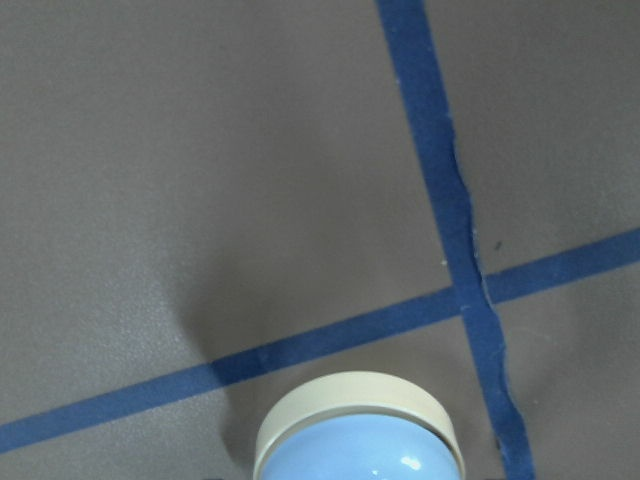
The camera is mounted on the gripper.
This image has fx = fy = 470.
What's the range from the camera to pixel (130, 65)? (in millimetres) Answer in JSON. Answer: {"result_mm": 124}
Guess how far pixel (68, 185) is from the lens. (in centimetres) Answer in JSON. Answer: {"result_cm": 13.5}
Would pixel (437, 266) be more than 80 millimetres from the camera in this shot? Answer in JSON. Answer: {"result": true}
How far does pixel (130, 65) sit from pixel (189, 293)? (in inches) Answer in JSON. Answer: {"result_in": 2.7}
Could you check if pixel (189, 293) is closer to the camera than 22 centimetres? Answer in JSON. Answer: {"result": true}
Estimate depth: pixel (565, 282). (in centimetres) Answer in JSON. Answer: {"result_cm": 14.4}
